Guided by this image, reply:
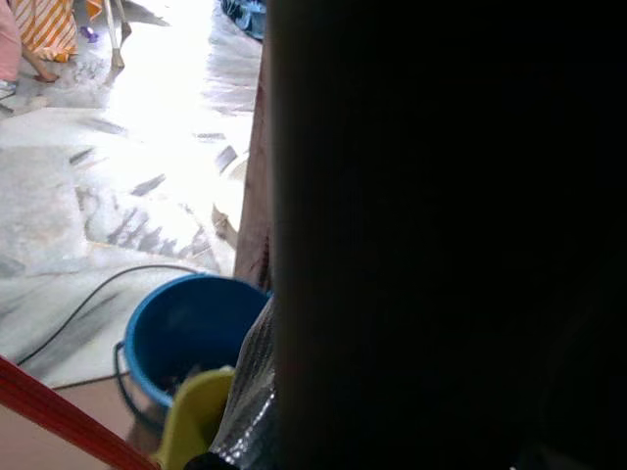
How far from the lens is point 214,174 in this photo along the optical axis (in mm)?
1417

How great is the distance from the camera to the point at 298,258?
6.1 cm

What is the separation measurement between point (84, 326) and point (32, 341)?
0.317 feet

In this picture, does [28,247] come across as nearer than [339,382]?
No

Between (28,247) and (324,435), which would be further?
(28,247)

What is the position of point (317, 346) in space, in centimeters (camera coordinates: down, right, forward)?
(1.8, 0.1, 6.2)

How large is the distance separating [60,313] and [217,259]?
0.385m

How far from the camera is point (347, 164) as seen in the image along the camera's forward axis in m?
0.054

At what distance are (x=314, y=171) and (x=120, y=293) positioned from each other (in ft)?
3.399

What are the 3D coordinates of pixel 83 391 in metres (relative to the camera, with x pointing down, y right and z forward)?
(0.322, -0.454, 0.792)

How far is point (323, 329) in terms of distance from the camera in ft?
0.202

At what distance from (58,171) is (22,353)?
65.6 cm

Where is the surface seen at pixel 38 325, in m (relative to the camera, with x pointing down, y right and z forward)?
(0.210, -0.595, 0.868)

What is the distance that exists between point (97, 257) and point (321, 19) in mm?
1137

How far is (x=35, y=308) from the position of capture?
89.4 centimetres

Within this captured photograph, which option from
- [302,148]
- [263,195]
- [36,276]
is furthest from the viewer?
[36,276]

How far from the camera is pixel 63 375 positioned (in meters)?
0.805

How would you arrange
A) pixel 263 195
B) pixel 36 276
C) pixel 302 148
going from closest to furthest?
pixel 302 148, pixel 263 195, pixel 36 276

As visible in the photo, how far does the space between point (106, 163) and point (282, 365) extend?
147.3 centimetres

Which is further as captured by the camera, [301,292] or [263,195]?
[263,195]

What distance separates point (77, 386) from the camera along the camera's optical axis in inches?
31.35

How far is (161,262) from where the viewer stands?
1.063 metres

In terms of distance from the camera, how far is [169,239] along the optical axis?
1.134 meters
